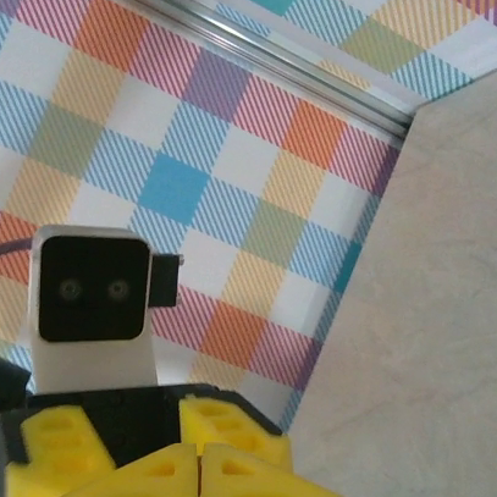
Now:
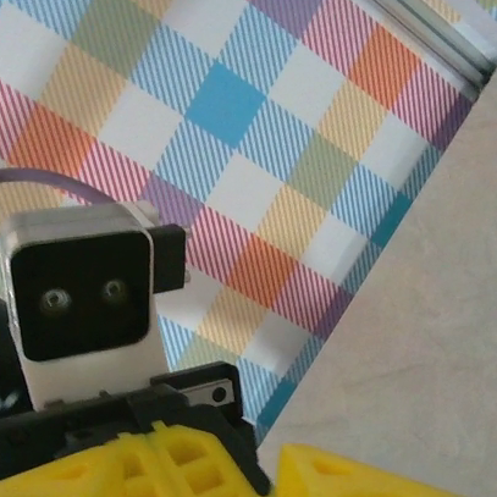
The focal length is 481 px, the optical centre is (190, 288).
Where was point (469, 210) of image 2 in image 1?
[406, 249]
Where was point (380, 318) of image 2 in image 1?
[346, 363]
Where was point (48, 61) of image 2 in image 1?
[9, 175]
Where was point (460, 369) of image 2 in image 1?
[415, 401]
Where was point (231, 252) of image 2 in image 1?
[200, 320]
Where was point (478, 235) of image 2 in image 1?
[415, 271]
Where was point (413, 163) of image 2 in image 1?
[359, 212]
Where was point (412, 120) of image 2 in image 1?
[349, 175]
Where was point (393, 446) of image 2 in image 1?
[369, 488]
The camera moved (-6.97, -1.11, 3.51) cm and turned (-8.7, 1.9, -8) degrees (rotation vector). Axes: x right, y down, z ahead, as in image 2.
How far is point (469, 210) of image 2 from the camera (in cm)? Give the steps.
Same point in image 1: (406, 249)
Lens distortion: small
Without the rotation = (406, 249) rotated by (8.7, -1.9, 8) degrees = (399, 205)
Disparity in x = 399 - 469 = -70 px
Pixels from centre = 399 - 190 = 209 px
Depth = (focal length · move right - pixels from centre · move ahead) / disparity = (481 · (-6.97) - 209 · 3.51) / (-70) = (-3352.57 - 733.59) / (-70) = -4086.16 / (-70) = 58.4 cm
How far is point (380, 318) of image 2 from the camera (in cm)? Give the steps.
Same point in image 1: (346, 363)
Lens distortion: small
Without the rotation = (346, 363) rotated by (8.7, -1.9, 8) degrees = (320, 309)
Disparity in x = 320 - 380 = -60 px
Pixels from centre = 320 - 190 = 130 px
Depth = (focal length · move right - pixels from centre · move ahead) / disparity = (481 · (-6.97) - 130 · 3.51) / (-60) = (-3352.57 - 456.3) / (-60) = -3808.87 / (-60) = 63.5 cm
